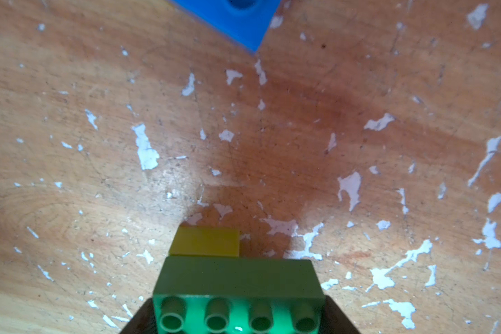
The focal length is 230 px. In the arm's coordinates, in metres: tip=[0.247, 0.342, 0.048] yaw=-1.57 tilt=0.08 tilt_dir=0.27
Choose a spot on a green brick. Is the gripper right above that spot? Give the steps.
Green brick: pixel (257, 293)
Where the gripper would land: (241, 310)
Offset right in the picture: about 0.005 m
Offset up in the picture: about 0.019 m
Picture right, in the arm's axes = (cos(yaw), sin(yaw)) = (cos(-1.57), sin(-1.57)) = (0.001, -1.000)
Picture up, in the arm's axes = (-sin(yaw), cos(yaw)) = (1.000, 0.001)
Move = offset right * picture right + offset up * picture up = 0.005 * (0.001, -1.000) + 0.019 * (1.000, 0.001) = (0.019, -0.005) m
Goal = tip + move = (0.247, 0.342) + (0.019, -0.005) = (0.266, 0.337) m
Length of the move = sqrt(0.019^2 + (-0.005)^2) = 0.01965 m
Lined up (within 0.02 m)? 0.01965 < 0.02, so yes
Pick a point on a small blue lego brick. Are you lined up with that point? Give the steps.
Small blue lego brick: pixel (243, 11)
Where the gripper would land: (241, 310)
Offset right in the picture: about 0.000 m
Offset up in the picture: about 0.095 m
Picture right, in the arm's axes = (cos(yaw), sin(yaw)) = (cos(-1.57), sin(-1.57)) = (0.001, -1.000)
Picture up, in the arm's axes = (-sin(yaw), cos(yaw)) = (1.000, 0.001)
Move = offset right * picture right + offset up * picture up = 0.000 * (0.001, -1.000) + 0.095 * (1.000, 0.001) = (0.095, 0.000) m
Goal = tip + move = (0.247, 0.342) + (0.095, 0.000) = (0.342, 0.342) m
Length of the move = sqrt(0.095^2 + 0.000^2) = 0.095 m
Lined up (within 0.02 m)? 0.095 >= 0.02, so no
